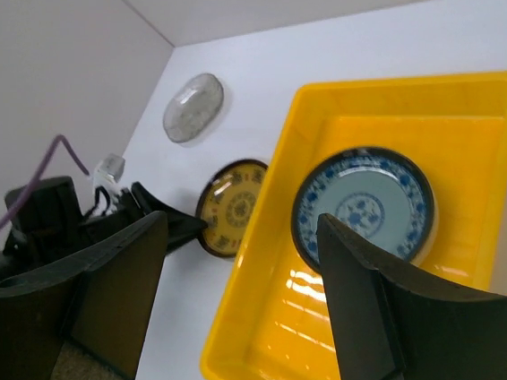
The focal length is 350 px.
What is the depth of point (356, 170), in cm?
39.8
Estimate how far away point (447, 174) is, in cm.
37.0
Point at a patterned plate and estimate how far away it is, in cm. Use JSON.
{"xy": [373, 187], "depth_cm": 37.9}
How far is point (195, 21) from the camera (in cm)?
72.8
